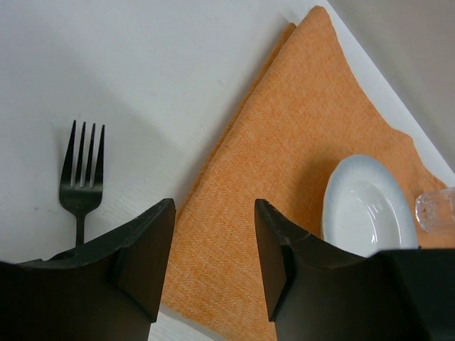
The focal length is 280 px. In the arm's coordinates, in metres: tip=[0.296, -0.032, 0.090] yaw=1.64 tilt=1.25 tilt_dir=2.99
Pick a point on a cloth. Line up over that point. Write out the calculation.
Cloth: at (306, 116)
Where the gripper would land: (165, 221)
Offset right in the image ~ 0.156 m
Offset up in the image ~ 0.128 m
Image right, in the arm's axes = (cos(yaw), sin(yaw)) = (cos(1.64), sin(1.64)) = (-0.069, 0.998)
Image up, in the arm's axes = (-sin(yaw), cos(yaw)) = (-0.998, -0.069)
Move = offset right * image right + offset up * image up = 0.156 * (-0.069, 0.998) + 0.128 * (-0.998, -0.069) = (-0.139, 0.147) m
Target = tip + move = (0.296, -0.032) + (-0.139, 0.147) = (0.157, 0.115) m
Distance to move = sqrt((-0.139)**2 + 0.147**2) = 0.202 m
Lined up before moving (within 0.02 m)? 0.202 >= 0.02, so no
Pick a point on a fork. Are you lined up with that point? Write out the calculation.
Fork: at (81, 193)
Where the gripper would land: (165, 221)
Offset right in the image ~ -0.060 m
Offset up in the image ~ 0.014 m
Image right, in the arm's axes = (cos(yaw), sin(yaw)) = (cos(1.64), sin(1.64)) = (-0.069, 0.998)
Image up, in the arm's axes = (-sin(yaw), cos(yaw)) = (-0.998, -0.069)
Move = offset right * image right + offset up * image up = -0.060 * (-0.069, 0.998) + 0.014 * (-0.998, -0.069) = (-0.010, -0.061) m
Target = tip + move = (0.296, -0.032) + (-0.010, -0.061) = (0.286, -0.093) m
Distance to move = sqrt((-0.010)**2 + (-0.061)**2) = 0.062 m
Lined up (within 0.02 m)? 0.062 >= 0.02, so no
